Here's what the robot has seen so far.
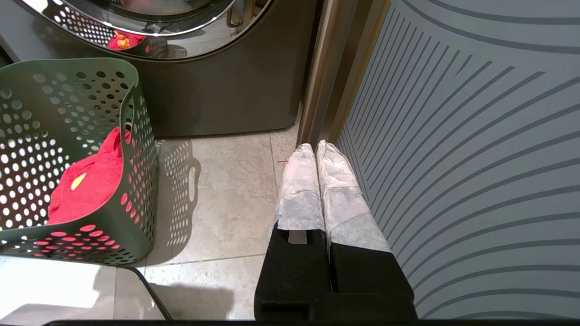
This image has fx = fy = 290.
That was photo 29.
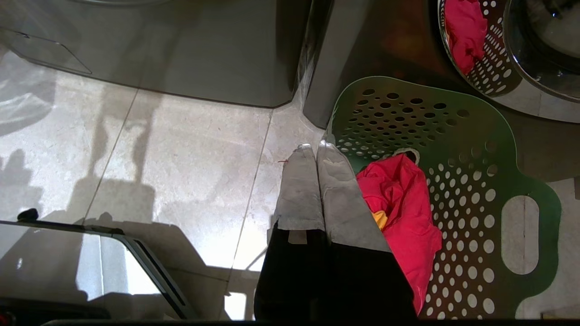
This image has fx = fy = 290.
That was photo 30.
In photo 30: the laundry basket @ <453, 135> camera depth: 0.509 m
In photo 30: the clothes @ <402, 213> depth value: 0.492 m
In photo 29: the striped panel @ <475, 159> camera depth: 0.215 m
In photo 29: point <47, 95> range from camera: 0.643 m
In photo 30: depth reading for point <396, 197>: 0.528 m
